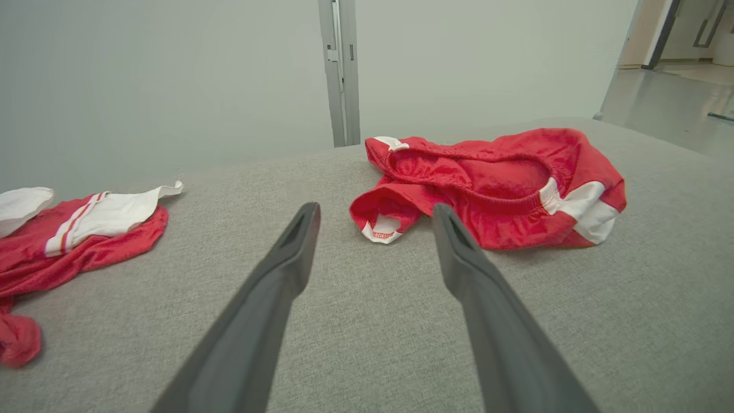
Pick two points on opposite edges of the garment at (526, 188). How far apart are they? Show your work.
True size ~ 24.1 cm
Endpoints: (358, 196), (624, 184)
Apparent size = sqrt((624 - 358)**2 + (196 - 184)**2) = 266 px
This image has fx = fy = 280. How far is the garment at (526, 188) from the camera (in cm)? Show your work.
Distance = focal length * true size / apparent size = 280 * 24.1 / 266 = 25.4 cm
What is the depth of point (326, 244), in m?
0.266
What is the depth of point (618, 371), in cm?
17.6
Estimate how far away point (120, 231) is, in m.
0.271
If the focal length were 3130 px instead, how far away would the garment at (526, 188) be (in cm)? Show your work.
Distance = focal length * true size / apparent size = 3130 * 24.1 / 266 = 283.6 cm
